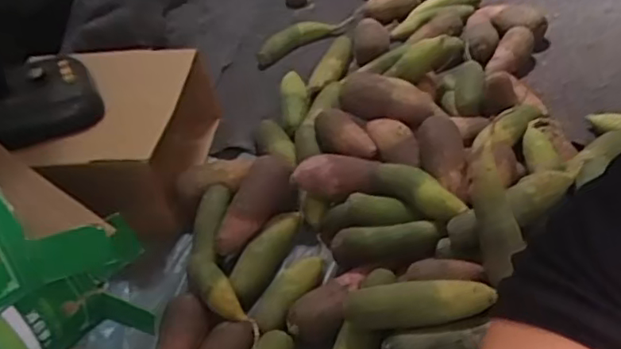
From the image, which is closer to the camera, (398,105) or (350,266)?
(350,266)

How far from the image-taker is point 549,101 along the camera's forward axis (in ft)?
3.992

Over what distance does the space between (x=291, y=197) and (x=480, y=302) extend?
16.12 inches

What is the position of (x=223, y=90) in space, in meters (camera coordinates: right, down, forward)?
(-0.210, -0.205, 1.564)

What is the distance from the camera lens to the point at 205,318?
917 millimetres

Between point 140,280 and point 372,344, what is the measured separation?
49.6cm

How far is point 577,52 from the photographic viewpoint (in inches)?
52.02

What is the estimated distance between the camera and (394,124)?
3.592 feet

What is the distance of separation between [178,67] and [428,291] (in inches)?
27.11

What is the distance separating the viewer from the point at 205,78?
1.303m

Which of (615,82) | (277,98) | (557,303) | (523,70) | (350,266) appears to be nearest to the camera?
(557,303)

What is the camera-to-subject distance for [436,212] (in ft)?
2.977

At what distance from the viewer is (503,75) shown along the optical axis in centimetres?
120.0

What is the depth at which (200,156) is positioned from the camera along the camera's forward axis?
1311mm

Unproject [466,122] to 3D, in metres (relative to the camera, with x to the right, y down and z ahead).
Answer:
(0.285, -0.095, 1.114)

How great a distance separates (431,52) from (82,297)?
83.2 centimetres

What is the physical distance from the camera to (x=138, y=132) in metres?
1.153

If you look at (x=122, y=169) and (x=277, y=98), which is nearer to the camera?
(x=122, y=169)

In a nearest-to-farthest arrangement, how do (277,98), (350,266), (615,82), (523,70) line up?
(350,266), (615,82), (523,70), (277,98)

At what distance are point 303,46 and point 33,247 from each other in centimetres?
103.9

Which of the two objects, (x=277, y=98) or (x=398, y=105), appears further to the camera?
(x=277, y=98)

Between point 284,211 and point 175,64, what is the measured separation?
1.227 feet

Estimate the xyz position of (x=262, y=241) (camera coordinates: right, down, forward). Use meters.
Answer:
(-0.076, 0.109, 0.998)
